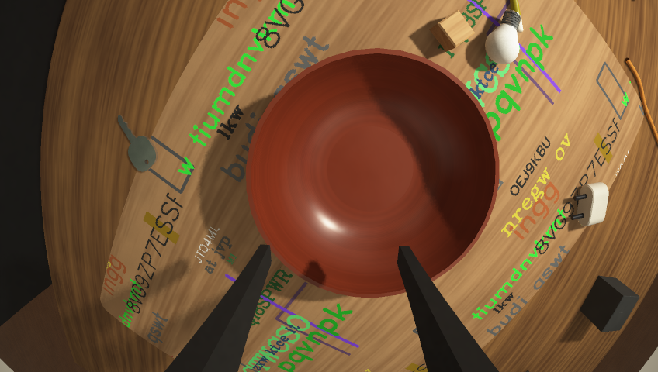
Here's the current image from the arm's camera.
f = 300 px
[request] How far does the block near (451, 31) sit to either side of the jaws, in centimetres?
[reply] Right: 7.7 centimetres.
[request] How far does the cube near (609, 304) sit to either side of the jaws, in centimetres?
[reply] Right: 30.7 centimetres.
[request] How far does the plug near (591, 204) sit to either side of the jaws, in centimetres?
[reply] Right: 23.3 centimetres.
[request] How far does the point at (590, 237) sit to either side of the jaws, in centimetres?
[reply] Right: 27.1 centimetres.
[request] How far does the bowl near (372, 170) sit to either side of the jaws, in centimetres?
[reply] Right: 2.6 centimetres.
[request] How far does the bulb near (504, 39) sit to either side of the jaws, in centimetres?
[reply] Right: 11.5 centimetres.
